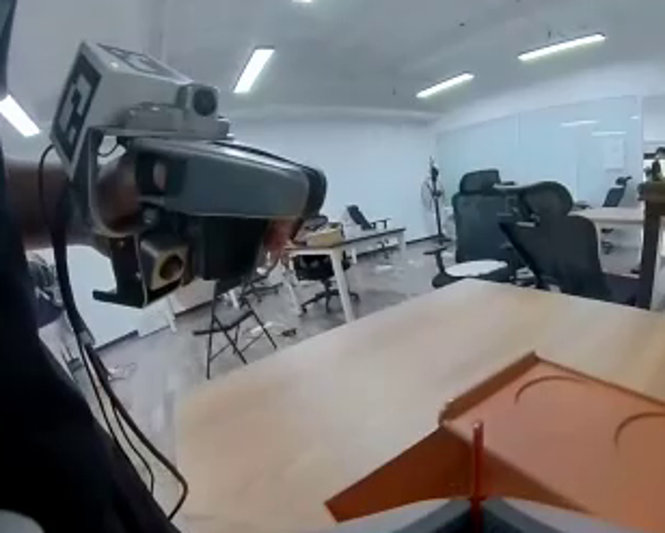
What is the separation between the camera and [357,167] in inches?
246.93

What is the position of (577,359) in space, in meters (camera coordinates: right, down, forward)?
(0.358, 0.132, 0.376)

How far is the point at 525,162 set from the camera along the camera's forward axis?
4.733m

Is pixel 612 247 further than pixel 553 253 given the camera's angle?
Yes

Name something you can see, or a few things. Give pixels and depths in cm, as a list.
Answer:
- box [633,454]: 13.8 cm

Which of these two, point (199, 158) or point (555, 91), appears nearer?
point (199, 158)

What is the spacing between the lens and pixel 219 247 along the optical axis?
238 millimetres

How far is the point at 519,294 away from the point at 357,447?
58.1 cm

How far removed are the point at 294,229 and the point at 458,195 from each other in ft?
8.153

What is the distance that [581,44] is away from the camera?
10.226 ft

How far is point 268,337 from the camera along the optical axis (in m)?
3.151

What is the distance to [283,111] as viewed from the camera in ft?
18.997

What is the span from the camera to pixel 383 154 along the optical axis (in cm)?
637.7

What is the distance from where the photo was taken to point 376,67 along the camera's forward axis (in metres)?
5.838

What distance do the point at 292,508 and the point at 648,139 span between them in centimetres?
559.7

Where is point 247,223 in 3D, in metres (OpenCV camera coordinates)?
(-0.054, -0.027, 0.222)

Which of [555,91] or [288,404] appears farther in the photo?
[555,91]

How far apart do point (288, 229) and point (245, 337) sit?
3510mm
